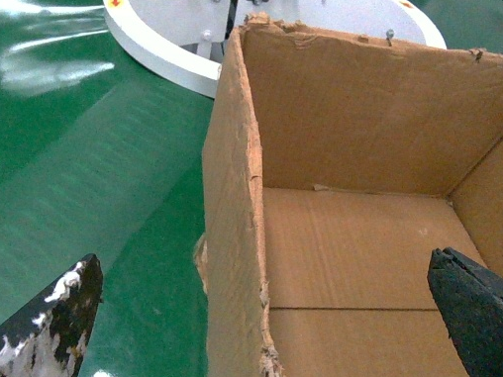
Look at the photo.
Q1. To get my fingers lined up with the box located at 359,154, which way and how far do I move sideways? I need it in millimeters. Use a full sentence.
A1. Relative to the jaws, the side-to-side position of the box located at 359,154 is 125 millimetres to the right.

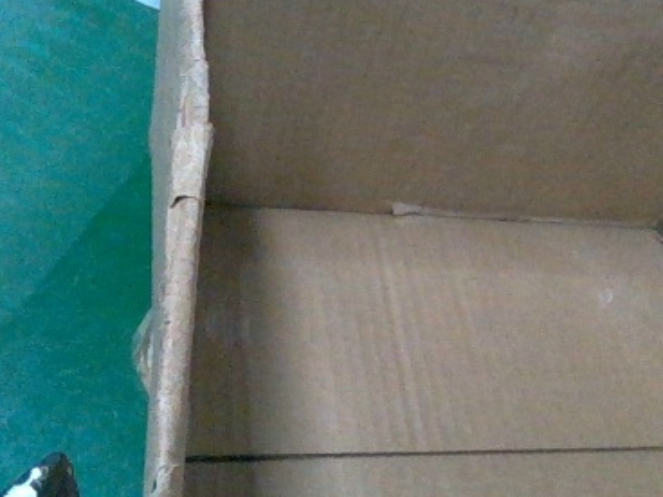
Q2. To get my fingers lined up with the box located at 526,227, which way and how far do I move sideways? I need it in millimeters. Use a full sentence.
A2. Relative to the jaws, the side-to-side position of the box located at 526,227 is 114 millimetres to the right.

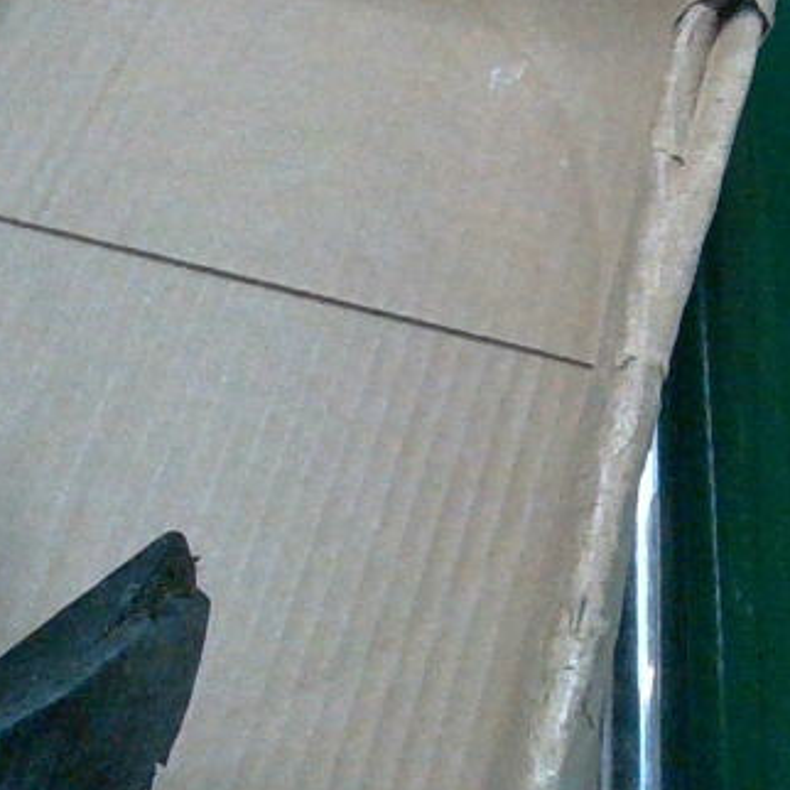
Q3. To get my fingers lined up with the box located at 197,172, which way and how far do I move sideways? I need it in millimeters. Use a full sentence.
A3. Relative to the jaws, the side-to-side position of the box located at 197,172 is 116 millimetres to the left.

